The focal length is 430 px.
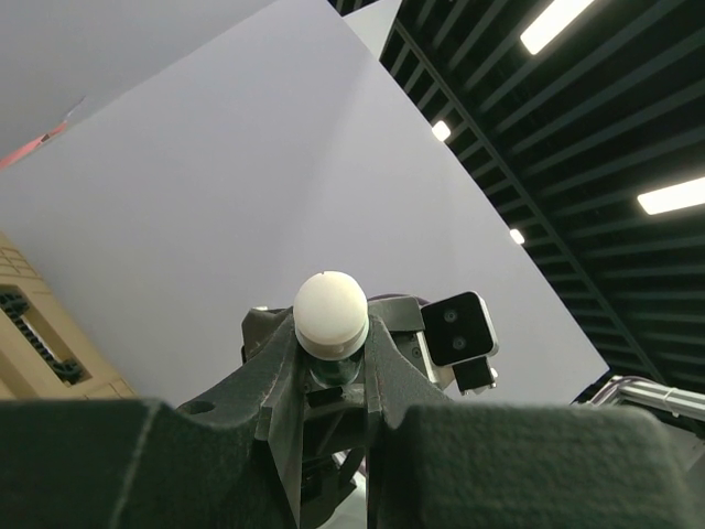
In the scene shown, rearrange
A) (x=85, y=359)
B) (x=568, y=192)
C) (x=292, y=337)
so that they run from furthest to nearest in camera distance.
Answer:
1. (x=568, y=192)
2. (x=85, y=359)
3. (x=292, y=337)

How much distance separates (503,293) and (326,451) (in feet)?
2.34

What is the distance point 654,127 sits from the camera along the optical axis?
1.80 meters

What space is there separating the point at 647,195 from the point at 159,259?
2.09 m

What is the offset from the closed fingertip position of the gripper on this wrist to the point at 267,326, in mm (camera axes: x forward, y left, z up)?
(40, 32, -6)

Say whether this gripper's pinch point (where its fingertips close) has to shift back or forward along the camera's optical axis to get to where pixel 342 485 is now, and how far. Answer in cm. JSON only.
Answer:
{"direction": "forward", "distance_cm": 18.7}

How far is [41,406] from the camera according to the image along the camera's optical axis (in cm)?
3.3

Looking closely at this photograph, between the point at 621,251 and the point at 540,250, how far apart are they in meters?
0.61

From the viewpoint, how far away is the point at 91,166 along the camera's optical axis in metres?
0.77

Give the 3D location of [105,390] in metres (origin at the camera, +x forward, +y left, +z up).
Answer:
(0.620, 0.364, -0.175)

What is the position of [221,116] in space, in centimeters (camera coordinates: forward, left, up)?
(80.3, 25.1, 28.7)

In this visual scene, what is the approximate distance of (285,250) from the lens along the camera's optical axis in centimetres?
79.7

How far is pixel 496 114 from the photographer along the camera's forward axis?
251.5 cm

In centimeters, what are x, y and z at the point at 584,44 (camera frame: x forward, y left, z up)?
(180.7, -96.6, 95.3)

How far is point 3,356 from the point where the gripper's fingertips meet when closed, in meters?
0.54

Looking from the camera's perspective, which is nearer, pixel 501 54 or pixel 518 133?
pixel 501 54

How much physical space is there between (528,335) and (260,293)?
52.5cm

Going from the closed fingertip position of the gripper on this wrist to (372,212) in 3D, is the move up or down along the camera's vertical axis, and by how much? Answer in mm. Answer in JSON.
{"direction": "up", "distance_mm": 129}

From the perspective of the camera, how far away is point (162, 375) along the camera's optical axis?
752mm

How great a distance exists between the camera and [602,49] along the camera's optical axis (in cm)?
168.8

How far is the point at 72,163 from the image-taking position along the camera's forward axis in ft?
2.50

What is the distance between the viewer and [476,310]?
0.27m

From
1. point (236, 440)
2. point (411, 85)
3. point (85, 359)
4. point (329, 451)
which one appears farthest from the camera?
point (411, 85)

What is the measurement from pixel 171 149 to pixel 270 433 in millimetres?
822

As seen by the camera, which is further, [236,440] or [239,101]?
[239,101]

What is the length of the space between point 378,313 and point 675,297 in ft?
8.71
